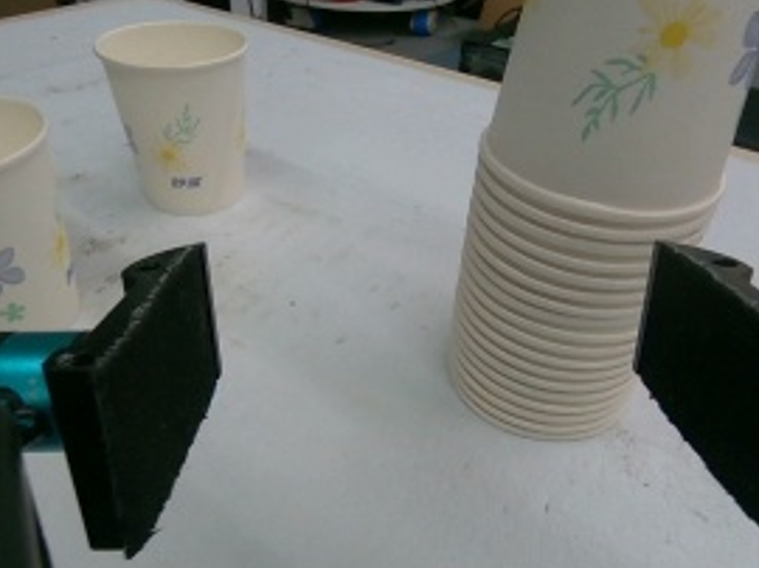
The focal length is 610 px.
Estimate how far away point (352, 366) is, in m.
0.241
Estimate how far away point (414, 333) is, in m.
0.257
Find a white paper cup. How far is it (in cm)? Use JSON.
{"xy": [184, 94], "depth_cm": 27.4}
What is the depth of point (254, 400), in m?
0.225
